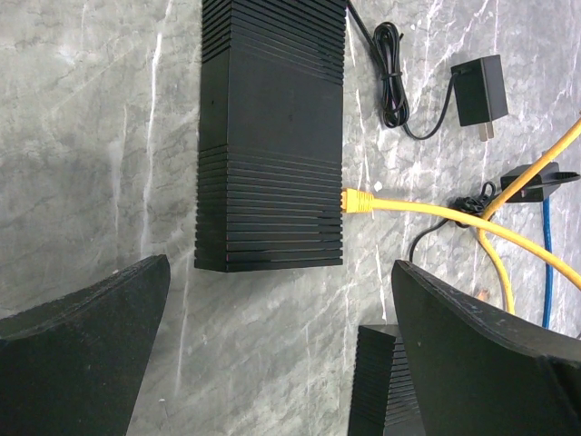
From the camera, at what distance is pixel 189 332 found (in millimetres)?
172

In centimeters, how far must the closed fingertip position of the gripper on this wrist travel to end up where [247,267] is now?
1.6

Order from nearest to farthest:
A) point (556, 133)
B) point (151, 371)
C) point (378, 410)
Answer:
point (151, 371)
point (378, 410)
point (556, 133)

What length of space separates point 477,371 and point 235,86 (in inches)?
5.07

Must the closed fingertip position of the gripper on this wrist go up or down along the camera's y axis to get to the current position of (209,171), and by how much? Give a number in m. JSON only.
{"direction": "up", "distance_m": 0.038}

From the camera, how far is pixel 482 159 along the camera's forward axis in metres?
0.34

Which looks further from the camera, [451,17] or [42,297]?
[451,17]

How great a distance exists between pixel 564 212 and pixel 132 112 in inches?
20.42

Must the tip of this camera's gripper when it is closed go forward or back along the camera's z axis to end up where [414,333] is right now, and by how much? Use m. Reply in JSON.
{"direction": "back", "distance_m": 0.029}

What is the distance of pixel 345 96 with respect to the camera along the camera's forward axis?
234 millimetres

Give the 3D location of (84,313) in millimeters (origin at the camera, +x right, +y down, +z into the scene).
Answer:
(-48, 23, 92)

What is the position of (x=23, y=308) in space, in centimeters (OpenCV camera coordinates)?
(-9.2, 3.1, 13.4)

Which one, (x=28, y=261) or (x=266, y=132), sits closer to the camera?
(x=28, y=261)

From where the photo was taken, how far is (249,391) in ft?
0.63

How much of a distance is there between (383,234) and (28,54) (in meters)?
0.20

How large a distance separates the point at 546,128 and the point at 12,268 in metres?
0.51

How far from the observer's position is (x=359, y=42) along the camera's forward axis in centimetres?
24.1

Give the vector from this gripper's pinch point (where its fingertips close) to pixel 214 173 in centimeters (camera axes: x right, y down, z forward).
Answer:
(-2.7, -3.6, 1.2)

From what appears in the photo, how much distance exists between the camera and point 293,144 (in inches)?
6.86

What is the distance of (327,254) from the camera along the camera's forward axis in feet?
0.61

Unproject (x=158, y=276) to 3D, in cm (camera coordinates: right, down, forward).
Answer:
(-4.7, 2.1, 13.9)

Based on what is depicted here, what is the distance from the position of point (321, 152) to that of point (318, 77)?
35 mm

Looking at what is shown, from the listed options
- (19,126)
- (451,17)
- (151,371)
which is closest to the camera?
(19,126)

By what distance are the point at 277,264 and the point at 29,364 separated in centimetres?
10.5

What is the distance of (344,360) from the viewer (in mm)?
233

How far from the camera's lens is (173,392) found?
0.17m

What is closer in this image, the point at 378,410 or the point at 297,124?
the point at 297,124
